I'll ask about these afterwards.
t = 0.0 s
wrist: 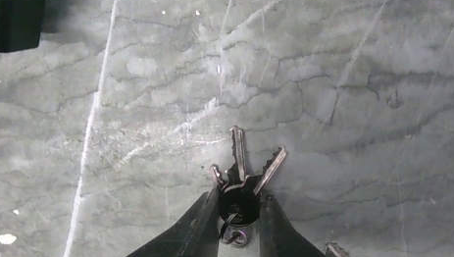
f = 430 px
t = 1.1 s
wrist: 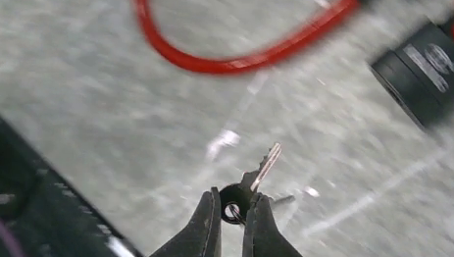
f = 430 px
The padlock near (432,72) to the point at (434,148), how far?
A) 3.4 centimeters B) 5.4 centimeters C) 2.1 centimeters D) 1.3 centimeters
B)
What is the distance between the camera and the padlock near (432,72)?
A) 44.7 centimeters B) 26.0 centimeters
B)
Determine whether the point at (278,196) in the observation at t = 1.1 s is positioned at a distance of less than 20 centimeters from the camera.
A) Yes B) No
B)
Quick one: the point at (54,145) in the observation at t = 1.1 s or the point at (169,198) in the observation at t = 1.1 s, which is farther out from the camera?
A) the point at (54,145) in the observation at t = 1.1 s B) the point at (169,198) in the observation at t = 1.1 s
A)
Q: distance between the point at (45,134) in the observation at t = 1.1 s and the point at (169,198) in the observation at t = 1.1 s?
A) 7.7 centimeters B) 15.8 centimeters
B)
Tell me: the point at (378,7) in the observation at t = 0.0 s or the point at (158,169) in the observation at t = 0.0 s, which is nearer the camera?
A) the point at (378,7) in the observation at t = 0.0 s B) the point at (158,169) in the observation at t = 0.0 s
A)
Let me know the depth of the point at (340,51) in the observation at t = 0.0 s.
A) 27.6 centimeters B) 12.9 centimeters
B)
